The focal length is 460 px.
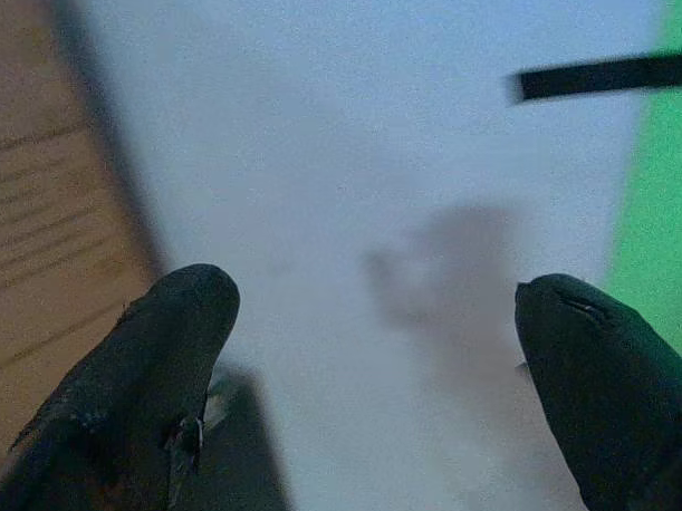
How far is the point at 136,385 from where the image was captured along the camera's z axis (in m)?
0.061

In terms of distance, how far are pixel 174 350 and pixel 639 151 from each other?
0.278 m

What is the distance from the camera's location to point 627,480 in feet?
0.214

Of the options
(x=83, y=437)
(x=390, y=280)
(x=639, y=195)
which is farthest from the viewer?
(x=390, y=280)

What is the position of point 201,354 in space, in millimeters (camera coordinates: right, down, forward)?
(-25, 17, 79)

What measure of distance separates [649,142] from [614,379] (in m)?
0.238

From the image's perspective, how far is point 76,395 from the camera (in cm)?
5.8

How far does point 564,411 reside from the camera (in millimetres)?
80

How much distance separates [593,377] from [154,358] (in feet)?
0.226

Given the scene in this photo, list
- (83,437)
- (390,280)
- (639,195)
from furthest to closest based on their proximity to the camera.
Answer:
1. (390,280)
2. (639,195)
3. (83,437)

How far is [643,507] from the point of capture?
6.3 centimetres

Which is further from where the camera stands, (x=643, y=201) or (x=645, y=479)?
(x=643, y=201)

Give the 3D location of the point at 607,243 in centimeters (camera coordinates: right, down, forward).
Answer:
(17.0, -0.7, 28.9)

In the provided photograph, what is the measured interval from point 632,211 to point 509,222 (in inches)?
2.83

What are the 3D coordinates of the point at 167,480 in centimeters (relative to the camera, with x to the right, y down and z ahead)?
(-2.6, 3.4, 6.8)

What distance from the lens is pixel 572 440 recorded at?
3.06 inches

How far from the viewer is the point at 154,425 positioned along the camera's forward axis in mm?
64

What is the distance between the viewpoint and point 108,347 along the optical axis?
0.219 ft

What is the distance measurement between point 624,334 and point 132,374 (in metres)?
0.075

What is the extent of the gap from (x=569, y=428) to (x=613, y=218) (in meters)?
0.245

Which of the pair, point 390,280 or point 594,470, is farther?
point 390,280

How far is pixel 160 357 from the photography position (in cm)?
6.6

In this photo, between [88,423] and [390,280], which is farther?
[390,280]
